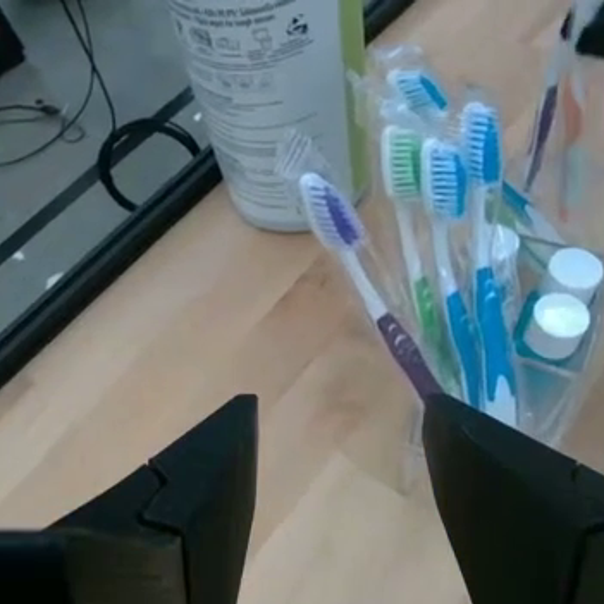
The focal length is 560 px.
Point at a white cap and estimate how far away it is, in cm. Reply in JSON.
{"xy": [560, 326], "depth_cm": 23.0}
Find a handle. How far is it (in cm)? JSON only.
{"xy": [398, 341], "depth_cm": 22.9}
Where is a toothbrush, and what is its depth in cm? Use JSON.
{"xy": [334, 217], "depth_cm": 19.7}
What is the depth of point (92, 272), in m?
0.395
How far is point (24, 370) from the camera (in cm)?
38.1
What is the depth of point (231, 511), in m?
0.081
